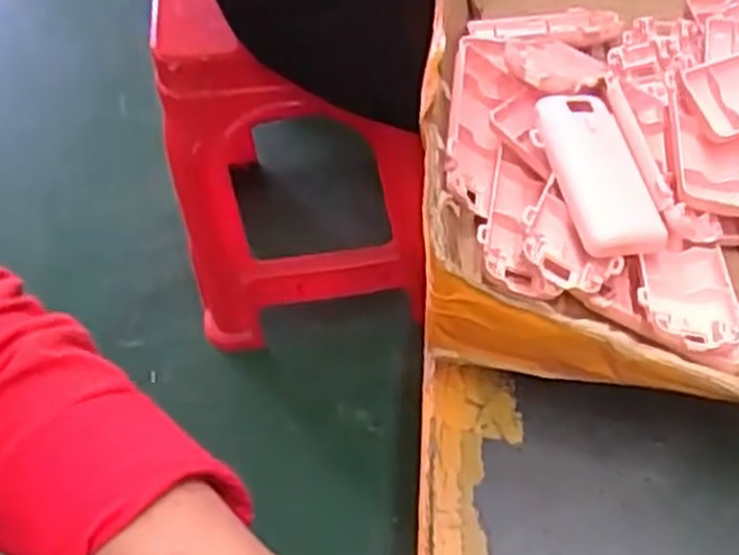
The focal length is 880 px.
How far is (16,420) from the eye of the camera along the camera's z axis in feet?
1.06

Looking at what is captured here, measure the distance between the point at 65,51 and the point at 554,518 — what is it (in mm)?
1596

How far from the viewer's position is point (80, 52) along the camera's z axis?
5.735 feet

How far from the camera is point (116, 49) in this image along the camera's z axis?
5.624 ft

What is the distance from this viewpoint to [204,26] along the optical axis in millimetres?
1024

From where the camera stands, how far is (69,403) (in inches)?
12.96

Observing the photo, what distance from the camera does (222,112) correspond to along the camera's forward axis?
104.8 centimetres

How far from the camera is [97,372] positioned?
34.0 cm

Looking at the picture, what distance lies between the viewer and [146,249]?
1.46 meters

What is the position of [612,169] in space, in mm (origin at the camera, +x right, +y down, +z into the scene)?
(119, -53, 419)

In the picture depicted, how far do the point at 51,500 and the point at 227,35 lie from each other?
77.7 centimetres

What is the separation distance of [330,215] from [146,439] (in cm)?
112.1

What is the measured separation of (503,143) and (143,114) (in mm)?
1209

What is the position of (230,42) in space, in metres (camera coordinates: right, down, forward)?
(-0.137, -0.246, 1.004)

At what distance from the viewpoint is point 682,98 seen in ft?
1.46

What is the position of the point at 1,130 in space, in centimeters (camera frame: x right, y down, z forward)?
(-63.4, -25.2, 175.3)
